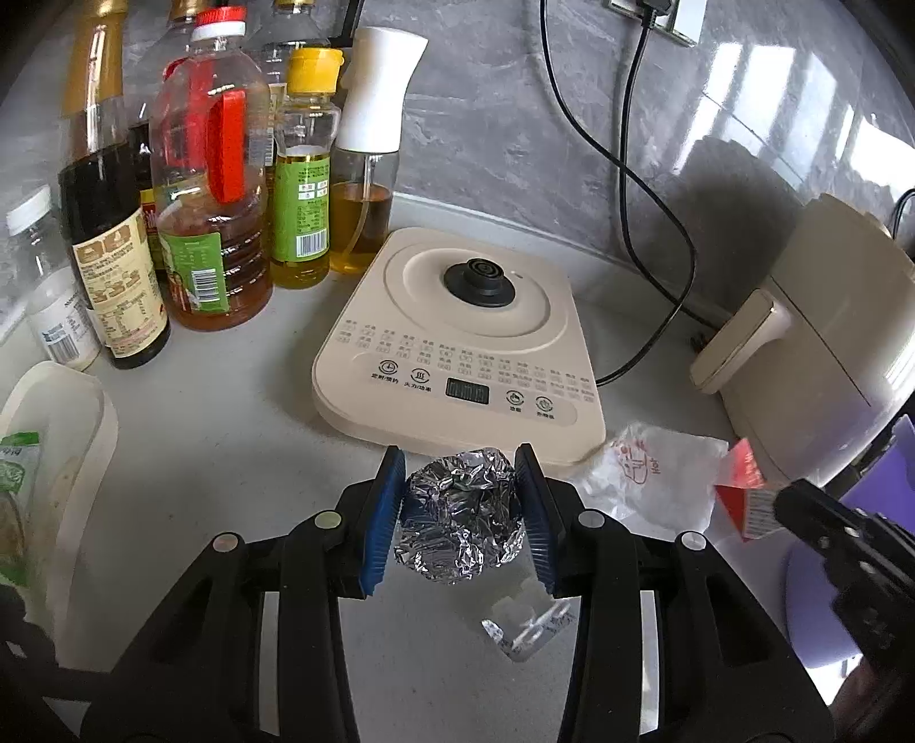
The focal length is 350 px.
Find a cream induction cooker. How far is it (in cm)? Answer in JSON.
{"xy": [456, 347], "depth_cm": 21.1}
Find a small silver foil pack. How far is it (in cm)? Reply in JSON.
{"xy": [462, 524], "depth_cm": 9.9}
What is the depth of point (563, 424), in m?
0.19
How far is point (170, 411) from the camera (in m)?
0.15
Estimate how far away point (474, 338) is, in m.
0.22
